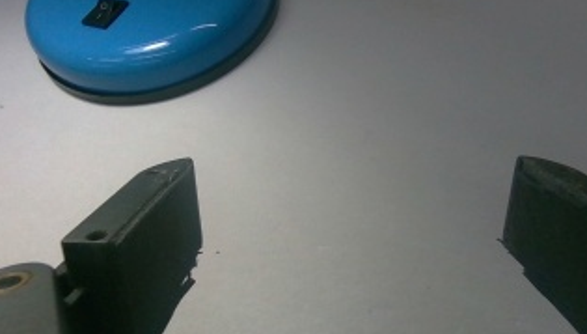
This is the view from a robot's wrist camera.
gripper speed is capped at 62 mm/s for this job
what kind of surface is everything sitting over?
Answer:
a plain, light grey surface
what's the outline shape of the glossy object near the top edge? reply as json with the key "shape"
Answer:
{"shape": "round"}
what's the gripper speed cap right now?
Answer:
62 mm/s
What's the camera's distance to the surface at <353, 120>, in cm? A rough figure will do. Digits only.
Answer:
19
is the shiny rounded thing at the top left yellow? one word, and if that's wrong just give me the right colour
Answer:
blue
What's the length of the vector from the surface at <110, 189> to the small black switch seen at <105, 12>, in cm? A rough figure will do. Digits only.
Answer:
10
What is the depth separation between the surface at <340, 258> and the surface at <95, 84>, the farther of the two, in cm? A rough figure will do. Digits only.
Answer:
6
